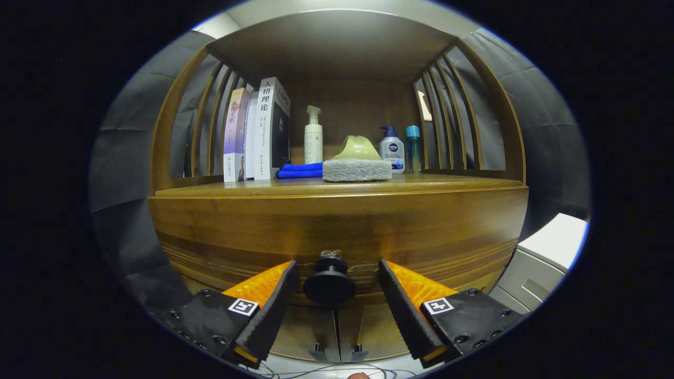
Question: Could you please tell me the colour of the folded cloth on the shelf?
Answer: The folded cloth is bright blue.

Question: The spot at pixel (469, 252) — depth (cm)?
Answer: 14.7 cm

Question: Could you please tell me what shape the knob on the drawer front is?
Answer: The knob on the drawer front is round.

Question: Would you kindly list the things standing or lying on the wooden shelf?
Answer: Books, bottles, a folded cloth and a brush-like cleaning item

